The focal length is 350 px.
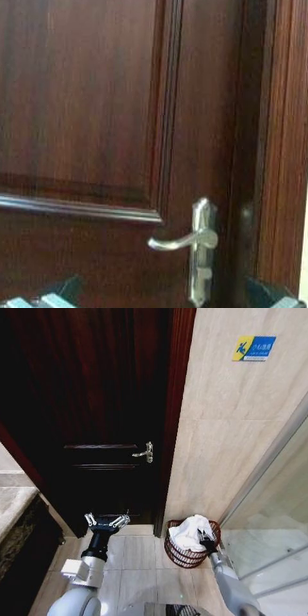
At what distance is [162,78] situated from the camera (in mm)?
599

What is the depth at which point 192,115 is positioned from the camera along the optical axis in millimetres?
605

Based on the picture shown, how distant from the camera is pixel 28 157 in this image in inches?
22.26

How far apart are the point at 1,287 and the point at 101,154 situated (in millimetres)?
231

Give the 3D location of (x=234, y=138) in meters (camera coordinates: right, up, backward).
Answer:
(0.140, 0.019, -0.603)

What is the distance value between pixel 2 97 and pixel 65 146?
11.7 cm

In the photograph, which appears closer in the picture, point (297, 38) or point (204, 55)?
point (297, 38)

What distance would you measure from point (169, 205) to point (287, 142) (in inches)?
8.01

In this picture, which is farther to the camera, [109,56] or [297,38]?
[109,56]

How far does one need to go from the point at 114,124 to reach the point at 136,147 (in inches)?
1.84

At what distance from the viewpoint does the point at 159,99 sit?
598 mm

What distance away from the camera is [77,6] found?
1.904ft

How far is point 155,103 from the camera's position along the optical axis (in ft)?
1.959

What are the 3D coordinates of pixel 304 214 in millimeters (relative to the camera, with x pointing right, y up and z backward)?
(218, -66, -507)

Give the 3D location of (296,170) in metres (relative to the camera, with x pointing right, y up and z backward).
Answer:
(0.208, -0.019, -0.510)

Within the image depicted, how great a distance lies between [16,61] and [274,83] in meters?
0.406

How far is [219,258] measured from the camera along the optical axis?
59.5 centimetres

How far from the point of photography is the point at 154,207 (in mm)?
594

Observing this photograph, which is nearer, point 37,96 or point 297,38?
point 297,38

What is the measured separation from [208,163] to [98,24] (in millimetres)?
258

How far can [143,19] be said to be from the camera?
596 mm
